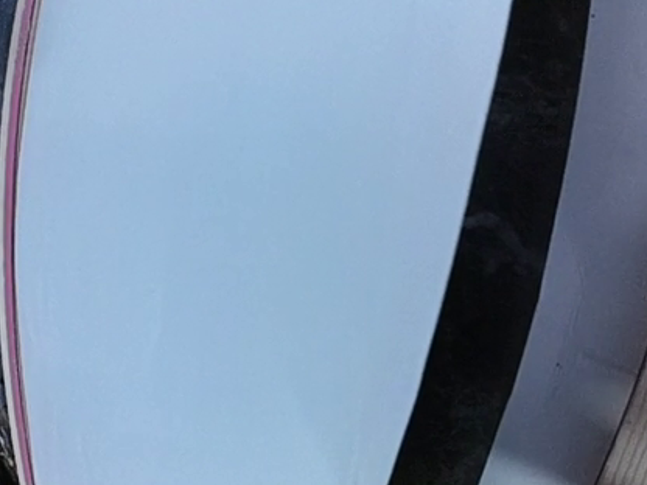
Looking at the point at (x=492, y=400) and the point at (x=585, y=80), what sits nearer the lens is the point at (x=585, y=80).
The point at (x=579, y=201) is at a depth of 10.0 cm.
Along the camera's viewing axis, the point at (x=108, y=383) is 22.1 cm out.
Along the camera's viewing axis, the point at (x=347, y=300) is 13.4 cm out.
